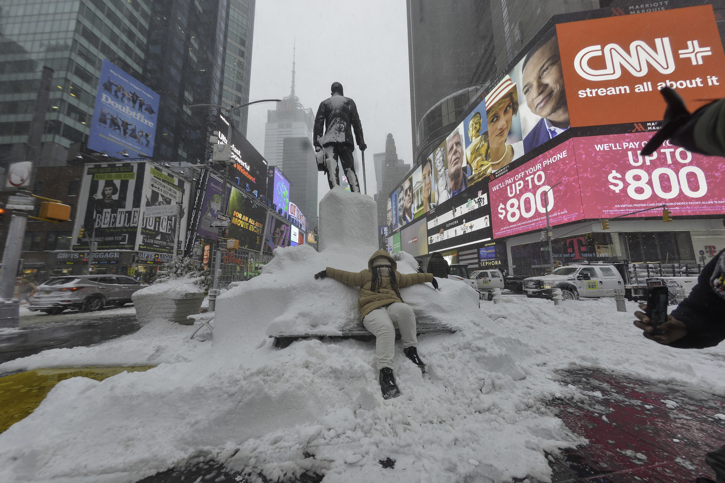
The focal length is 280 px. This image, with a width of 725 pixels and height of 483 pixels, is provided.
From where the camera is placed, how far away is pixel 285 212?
50875mm

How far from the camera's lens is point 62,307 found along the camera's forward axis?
1089 cm

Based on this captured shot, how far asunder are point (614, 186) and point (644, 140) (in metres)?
4.24

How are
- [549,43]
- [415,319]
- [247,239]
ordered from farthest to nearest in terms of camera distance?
[247,239] > [549,43] > [415,319]

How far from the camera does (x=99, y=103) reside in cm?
2408

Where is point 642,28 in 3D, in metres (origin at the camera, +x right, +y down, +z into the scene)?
(22.33, -16.98, 22.34)

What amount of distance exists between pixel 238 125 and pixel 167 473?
188 ft

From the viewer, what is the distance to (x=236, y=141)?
113ft

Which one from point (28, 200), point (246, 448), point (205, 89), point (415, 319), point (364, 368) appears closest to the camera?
point (246, 448)

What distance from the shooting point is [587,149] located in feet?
69.7

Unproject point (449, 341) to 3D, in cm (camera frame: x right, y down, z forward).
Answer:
(104, 120, 337)

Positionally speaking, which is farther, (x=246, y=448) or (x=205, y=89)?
(x=205, y=89)

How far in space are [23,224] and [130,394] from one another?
8993 mm

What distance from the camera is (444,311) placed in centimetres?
382

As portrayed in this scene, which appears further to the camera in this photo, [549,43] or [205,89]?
[205,89]

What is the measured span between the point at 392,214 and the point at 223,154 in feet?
203

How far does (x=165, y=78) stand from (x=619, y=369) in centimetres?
5674

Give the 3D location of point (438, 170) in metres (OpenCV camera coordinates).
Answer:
(11.82, -11.03, 43.72)

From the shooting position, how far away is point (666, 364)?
11.5 ft

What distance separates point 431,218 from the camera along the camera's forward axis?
157 ft

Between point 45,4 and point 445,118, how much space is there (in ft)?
188

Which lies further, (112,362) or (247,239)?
(247,239)

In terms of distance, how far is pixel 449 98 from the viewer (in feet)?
176
